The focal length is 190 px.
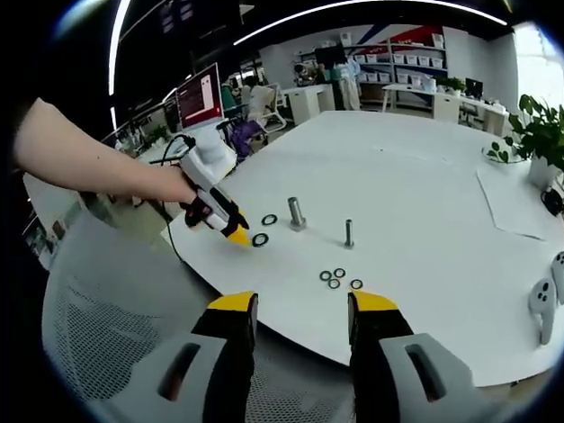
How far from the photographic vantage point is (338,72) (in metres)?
3.272

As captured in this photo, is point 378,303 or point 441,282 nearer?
point 378,303

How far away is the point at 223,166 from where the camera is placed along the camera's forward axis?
0.251 meters

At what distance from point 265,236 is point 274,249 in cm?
4.3

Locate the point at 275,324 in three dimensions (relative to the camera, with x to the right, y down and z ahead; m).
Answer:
(-0.011, 0.161, 0.237)

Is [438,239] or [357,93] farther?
[357,93]

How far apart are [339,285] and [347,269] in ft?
0.103

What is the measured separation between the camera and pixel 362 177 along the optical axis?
17.68 inches

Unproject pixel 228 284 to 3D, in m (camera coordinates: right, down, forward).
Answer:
(-0.097, 0.129, 0.311)

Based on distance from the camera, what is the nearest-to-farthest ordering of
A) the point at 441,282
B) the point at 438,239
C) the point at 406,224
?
1. the point at 441,282
2. the point at 438,239
3. the point at 406,224

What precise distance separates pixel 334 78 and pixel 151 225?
175.83 inches

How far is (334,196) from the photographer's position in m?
0.421

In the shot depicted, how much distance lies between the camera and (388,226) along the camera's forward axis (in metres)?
0.313

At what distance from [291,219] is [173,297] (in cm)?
30.5

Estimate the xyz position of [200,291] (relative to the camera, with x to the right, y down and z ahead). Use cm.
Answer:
(-16.0, 15.2, 31.9)

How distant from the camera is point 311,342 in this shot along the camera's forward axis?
0.204m

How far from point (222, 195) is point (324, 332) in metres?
0.270

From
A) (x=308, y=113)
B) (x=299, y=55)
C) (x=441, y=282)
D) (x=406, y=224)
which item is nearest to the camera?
(x=441, y=282)

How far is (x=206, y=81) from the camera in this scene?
0.597m

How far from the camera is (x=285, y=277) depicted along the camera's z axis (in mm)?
296

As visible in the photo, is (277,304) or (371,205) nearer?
(277,304)

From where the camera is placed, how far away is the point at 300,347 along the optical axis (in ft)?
0.669

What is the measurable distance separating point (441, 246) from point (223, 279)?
396 mm
